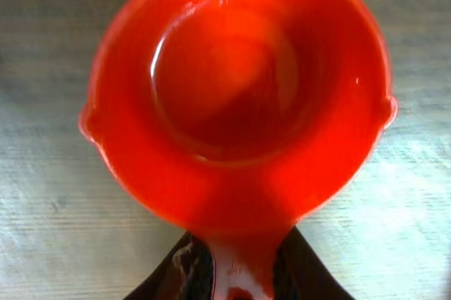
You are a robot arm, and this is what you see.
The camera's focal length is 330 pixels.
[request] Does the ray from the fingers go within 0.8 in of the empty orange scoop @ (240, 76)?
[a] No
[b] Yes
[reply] a
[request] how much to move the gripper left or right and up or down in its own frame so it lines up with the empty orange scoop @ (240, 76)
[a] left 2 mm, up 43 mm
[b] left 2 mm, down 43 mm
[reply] a
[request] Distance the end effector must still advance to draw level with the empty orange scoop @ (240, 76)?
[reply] 12 mm
